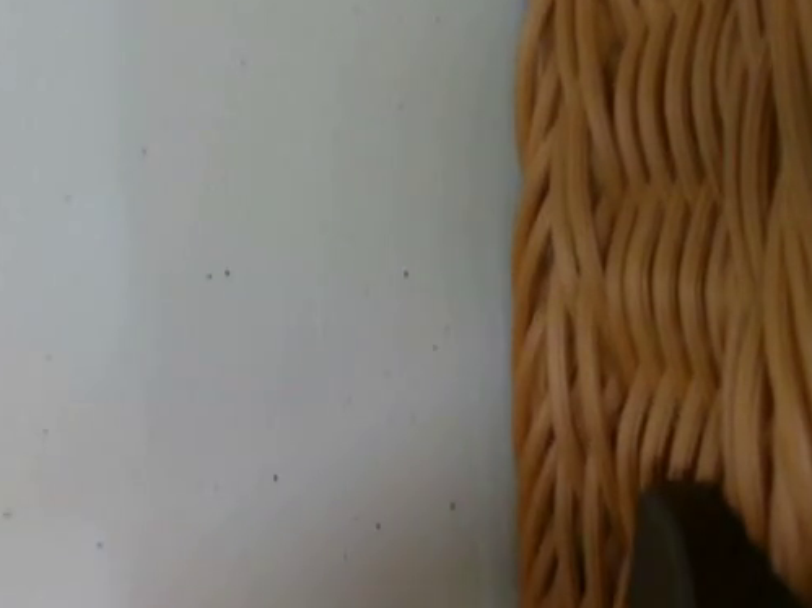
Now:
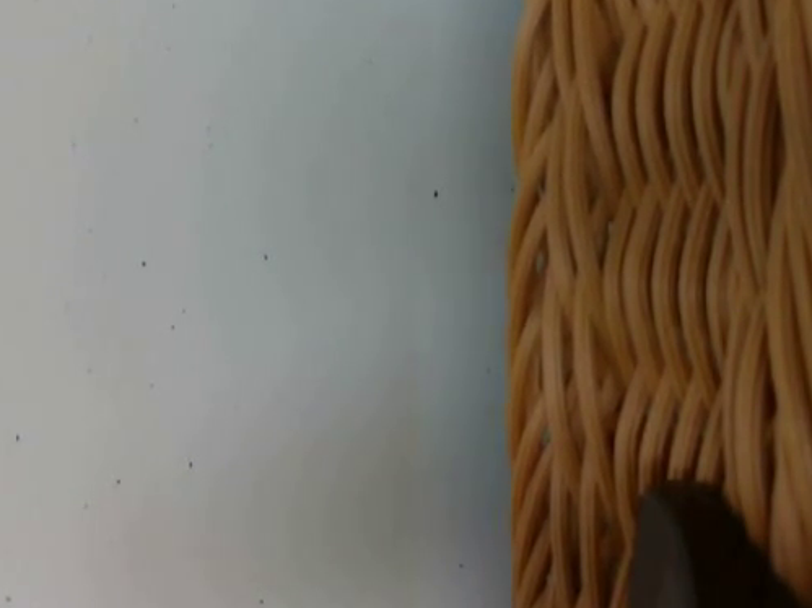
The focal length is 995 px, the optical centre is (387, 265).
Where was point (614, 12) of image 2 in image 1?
moved
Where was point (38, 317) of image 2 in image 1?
[296, 341]
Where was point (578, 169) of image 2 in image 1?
moved
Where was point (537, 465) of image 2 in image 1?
moved
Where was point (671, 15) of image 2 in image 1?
moved
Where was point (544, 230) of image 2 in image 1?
moved
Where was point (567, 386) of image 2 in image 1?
moved
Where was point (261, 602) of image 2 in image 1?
out of view
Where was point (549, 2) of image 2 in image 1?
moved
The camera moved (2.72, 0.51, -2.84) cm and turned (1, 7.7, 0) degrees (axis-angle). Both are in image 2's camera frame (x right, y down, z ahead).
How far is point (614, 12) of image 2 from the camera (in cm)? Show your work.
Same point in image 1: it moved, so can't triangulate
Depth by eye ≈ 12.5 cm
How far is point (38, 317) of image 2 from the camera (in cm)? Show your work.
Same point in image 1: (296, 341)
Lens distortion: small
Without the rotation = (296, 341) rotated by (-1, -7.7, 0) degrees = (158, 360)
Disparity in x = 158 - 38 = 120 px
Pixels from centre = 158 - 387 = -229 px
Depth = (focal length * move right - pixels from centre * move ahead) / disparity = (995 * 2.72 - (-229) * (-2.84)) / 120 = (2706.4 - 650.36) / 120 = 2056.04 / 120 = 17.1 cm
